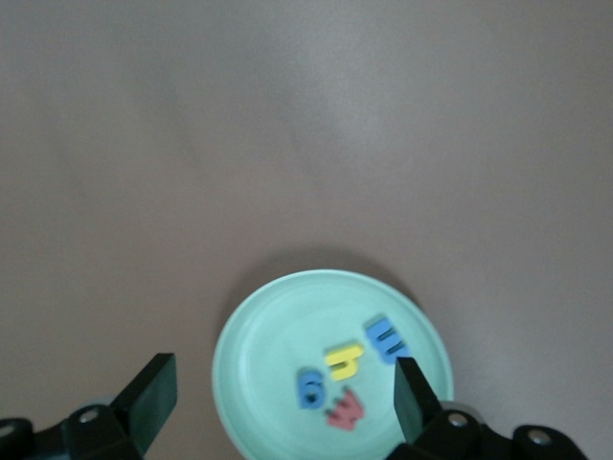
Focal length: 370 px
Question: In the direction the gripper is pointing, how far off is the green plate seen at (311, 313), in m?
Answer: 0.161 m forward.

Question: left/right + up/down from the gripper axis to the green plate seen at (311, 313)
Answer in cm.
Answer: To center the green plate seen at (311, 313) on the tool axis, the gripper moves 1.2 cm to the right and 2.2 cm down.

